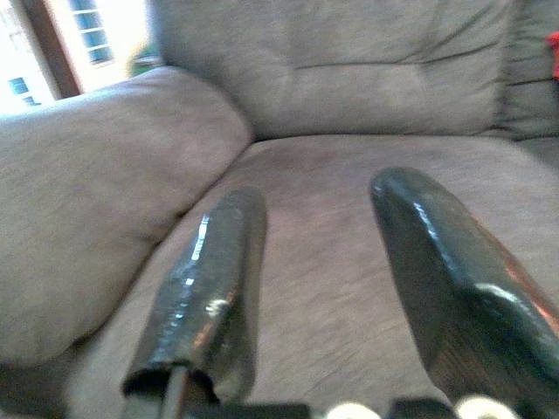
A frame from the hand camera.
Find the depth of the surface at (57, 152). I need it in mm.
It's about 348 mm away.
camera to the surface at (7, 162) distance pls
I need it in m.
I'd say 0.317 m.
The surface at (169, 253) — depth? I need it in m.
The surface at (169, 253) sits about 0.372 m away.
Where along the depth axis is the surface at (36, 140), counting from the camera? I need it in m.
0.352 m, roughly.
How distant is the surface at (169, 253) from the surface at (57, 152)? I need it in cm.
My estimate is 14.9 cm.
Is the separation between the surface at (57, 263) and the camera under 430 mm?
yes
